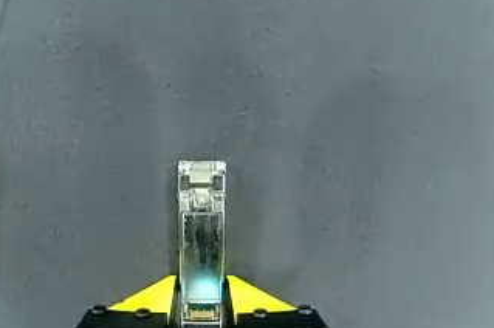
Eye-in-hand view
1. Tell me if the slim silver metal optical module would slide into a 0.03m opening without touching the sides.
yes
